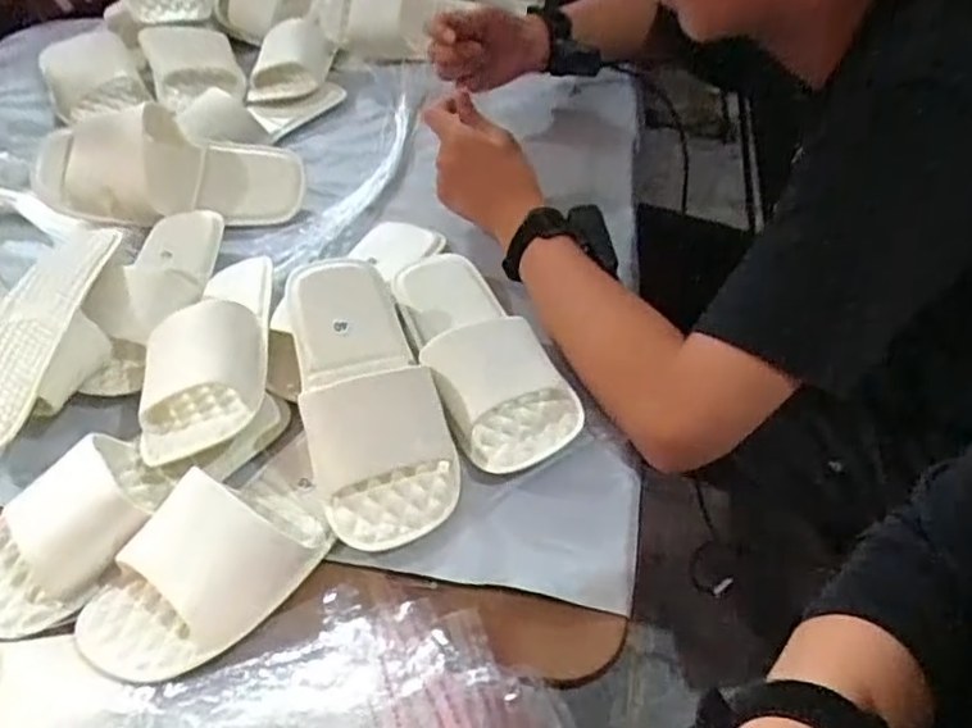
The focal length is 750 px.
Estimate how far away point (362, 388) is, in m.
0.53
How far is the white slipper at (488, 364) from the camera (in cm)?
61.2
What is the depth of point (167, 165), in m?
0.73
